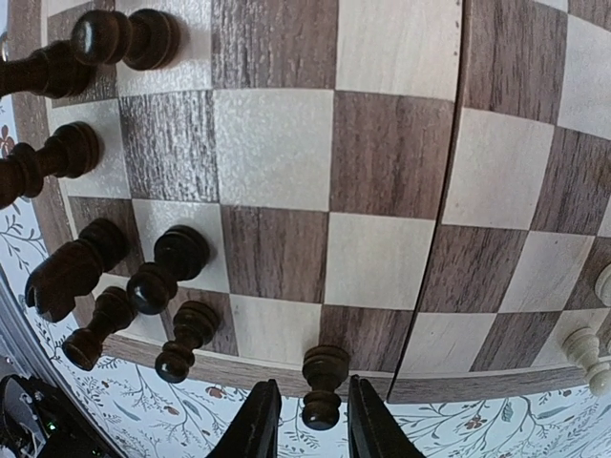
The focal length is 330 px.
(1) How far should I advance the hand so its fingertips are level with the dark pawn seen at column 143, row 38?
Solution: 7 millimeters
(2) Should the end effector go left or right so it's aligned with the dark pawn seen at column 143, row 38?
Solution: Left
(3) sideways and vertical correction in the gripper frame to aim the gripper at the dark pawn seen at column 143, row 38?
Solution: Left by 37 millimeters and up by 100 millimeters
